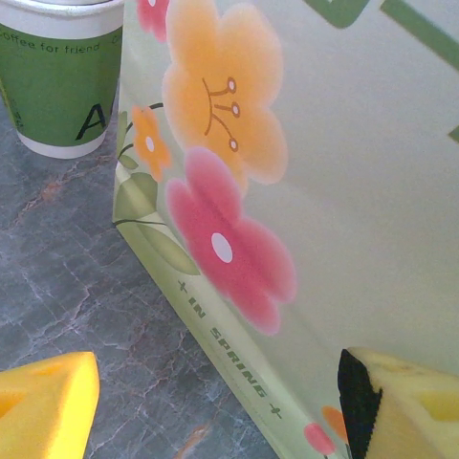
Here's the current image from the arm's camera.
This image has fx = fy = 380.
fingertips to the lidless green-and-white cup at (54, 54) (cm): 16.8
